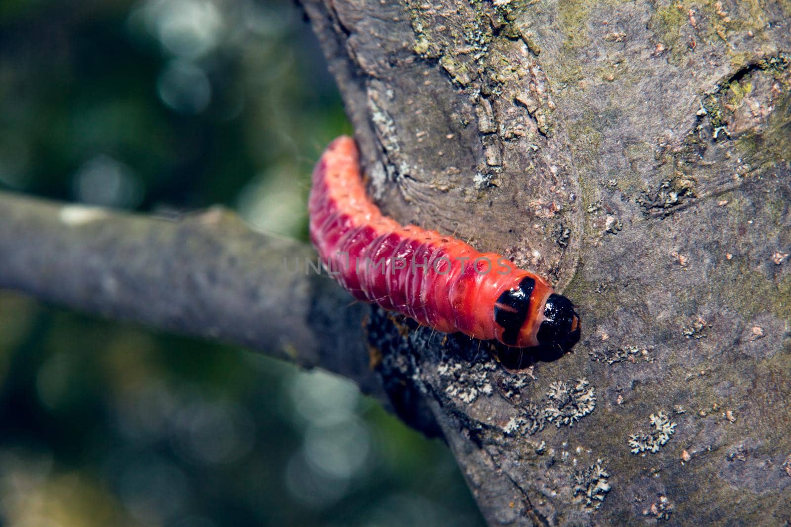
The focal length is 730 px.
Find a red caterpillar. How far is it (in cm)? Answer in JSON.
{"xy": [427, 267], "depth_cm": 11.9}
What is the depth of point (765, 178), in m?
0.100
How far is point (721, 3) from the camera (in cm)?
10.0
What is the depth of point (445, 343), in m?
0.120
